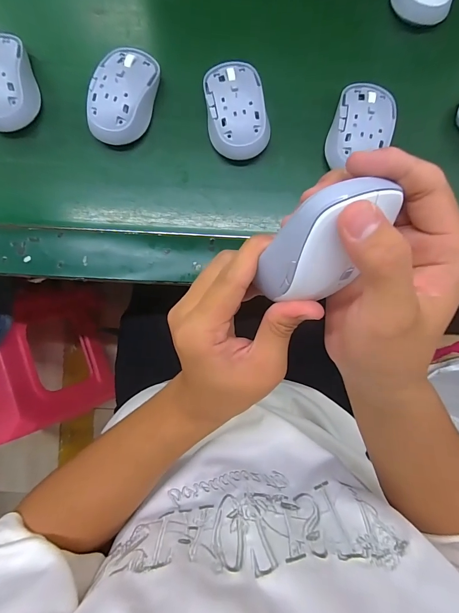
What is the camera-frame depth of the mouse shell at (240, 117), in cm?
34.1
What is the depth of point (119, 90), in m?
0.328
